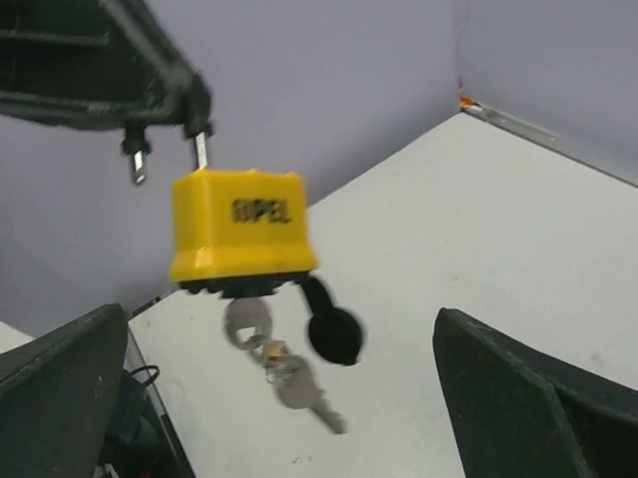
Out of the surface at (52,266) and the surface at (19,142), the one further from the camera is the surface at (52,266).
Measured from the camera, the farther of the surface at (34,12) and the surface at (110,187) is the surface at (110,187).
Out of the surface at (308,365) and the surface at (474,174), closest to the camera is the surface at (308,365).
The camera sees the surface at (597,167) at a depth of 0.787 m.
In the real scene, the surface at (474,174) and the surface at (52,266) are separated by 0.666 m, point to point.
